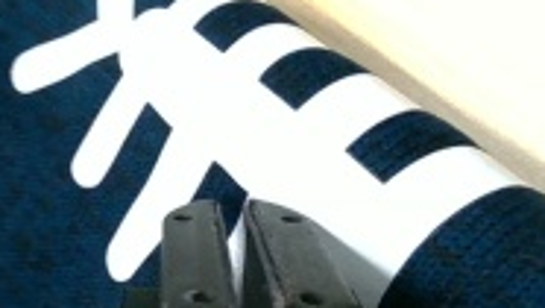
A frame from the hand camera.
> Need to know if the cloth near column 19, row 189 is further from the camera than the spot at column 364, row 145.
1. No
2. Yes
2.
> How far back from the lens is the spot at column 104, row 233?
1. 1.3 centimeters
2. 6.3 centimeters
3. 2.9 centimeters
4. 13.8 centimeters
4.
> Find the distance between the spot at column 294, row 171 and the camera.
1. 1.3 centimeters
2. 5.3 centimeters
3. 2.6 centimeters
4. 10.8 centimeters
4.
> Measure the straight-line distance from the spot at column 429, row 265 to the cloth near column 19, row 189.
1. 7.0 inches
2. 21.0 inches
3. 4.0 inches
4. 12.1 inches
3.
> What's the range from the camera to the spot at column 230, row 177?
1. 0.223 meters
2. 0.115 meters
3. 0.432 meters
2.
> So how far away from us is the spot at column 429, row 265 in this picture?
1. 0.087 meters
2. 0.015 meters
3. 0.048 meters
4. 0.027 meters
1.
